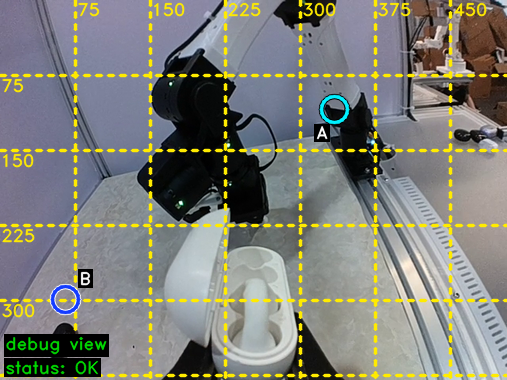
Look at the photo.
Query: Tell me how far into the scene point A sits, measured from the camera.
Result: 49.2 centimeters.
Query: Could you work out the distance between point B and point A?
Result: 63.5 centimeters.
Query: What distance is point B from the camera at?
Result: 39.3 centimeters.
